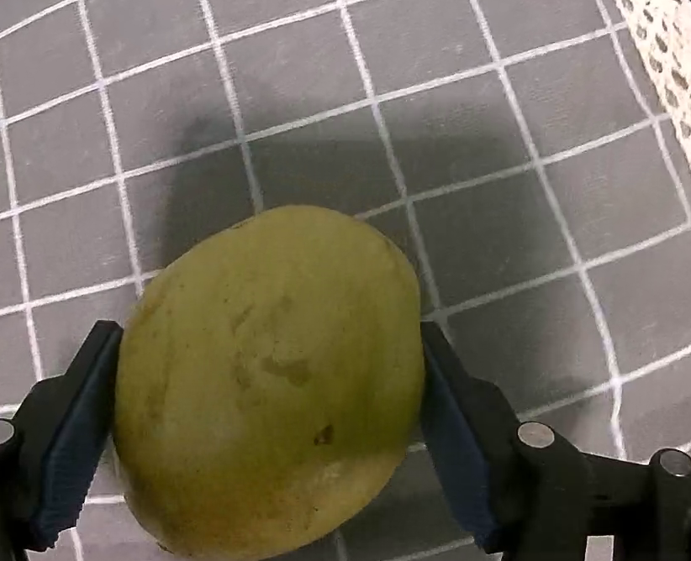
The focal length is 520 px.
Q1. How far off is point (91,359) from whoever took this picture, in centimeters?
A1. About 9.4cm from the camera.

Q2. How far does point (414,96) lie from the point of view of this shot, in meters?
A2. The depth is 0.143m.

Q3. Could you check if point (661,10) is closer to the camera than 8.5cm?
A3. Nope.

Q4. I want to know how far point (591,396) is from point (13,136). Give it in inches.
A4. About 7.6in.

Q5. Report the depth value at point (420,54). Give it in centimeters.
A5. 14.2cm or so.

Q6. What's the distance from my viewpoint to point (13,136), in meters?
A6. That's 0.143m.

